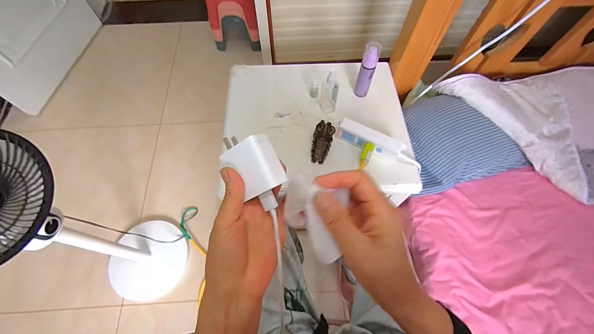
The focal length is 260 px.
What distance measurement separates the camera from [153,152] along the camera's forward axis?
1169mm

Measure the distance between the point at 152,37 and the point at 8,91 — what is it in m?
0.660

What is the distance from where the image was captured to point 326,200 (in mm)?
241

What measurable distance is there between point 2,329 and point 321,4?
5.282ft

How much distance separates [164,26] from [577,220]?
6.357 ft

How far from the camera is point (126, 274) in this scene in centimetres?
95.1

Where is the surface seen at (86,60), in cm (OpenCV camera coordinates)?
(-105.6, -53.6, 131.5)

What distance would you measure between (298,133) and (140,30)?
1.338 m

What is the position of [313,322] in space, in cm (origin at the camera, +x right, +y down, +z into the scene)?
(3.0, 28.5, 47.9)

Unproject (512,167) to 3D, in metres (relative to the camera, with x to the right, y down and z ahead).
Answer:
(0.619, 0.002, 0.750)

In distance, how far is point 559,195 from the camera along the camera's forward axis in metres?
0.716

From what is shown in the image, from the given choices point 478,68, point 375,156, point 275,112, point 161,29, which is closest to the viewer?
point 375,156

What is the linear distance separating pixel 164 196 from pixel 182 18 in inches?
48.11

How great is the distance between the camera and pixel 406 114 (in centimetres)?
71.9

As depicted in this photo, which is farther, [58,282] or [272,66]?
[58,282]

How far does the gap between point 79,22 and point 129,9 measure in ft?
1.191

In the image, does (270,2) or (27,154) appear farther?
(270,2)

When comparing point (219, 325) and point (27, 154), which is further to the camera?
point (27, 154)

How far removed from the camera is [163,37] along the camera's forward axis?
1441mm

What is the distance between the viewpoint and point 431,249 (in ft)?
2.129

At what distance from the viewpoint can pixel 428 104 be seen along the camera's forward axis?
722 millimetres

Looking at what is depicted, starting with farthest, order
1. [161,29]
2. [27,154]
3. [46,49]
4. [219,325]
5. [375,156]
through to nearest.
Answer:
[161,29] > [46,49] > [375,156] > [27,154] > [219,325]

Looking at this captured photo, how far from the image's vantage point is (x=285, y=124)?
68.1cm
